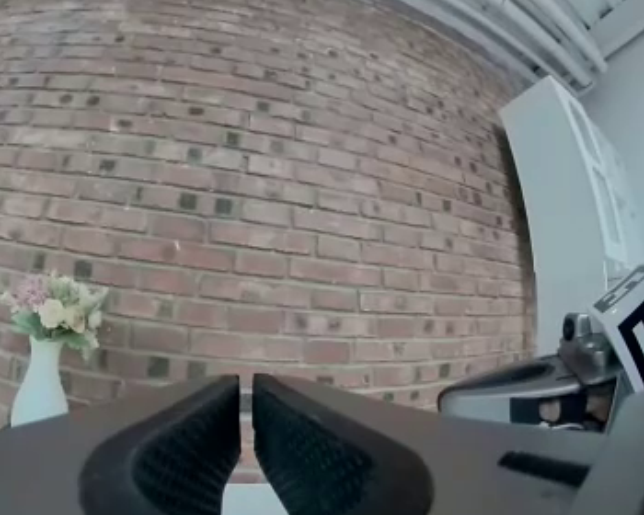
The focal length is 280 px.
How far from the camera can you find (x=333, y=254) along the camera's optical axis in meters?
0.687

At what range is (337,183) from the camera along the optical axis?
2.401 ft

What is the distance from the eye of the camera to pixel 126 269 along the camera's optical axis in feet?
1.565

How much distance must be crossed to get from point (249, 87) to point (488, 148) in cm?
98.9

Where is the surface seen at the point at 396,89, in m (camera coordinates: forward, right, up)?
(0.930, 0.293, 0.597)

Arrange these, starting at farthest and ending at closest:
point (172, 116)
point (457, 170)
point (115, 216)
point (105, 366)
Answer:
point (457, 170), point (172, 116), point (115, 216), point (105, 366)

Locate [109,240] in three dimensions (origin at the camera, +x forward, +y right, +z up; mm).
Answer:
(470, -440, 34)

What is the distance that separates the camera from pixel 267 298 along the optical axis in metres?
0.598

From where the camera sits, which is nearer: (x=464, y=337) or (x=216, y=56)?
(x=216, y=56)

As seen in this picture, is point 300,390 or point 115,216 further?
point 115,216

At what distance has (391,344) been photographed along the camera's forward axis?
71.3 centimetres

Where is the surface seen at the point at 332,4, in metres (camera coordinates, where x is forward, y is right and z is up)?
(0.937, 0.105, 1.053)

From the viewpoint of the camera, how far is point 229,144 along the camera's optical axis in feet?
2.046

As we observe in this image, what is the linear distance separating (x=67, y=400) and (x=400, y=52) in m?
1.562

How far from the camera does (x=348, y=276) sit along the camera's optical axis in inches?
27.32

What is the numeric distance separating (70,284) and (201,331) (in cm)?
27.2

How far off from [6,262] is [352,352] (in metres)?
0.829

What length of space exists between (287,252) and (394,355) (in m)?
0.381

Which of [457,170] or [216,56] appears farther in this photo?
[457,170]

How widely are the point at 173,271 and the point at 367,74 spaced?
0.903 m

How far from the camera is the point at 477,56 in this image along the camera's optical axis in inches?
52.44

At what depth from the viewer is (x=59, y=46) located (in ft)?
1.492

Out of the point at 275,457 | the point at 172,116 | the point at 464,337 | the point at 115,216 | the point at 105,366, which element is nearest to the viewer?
the point at 275,457
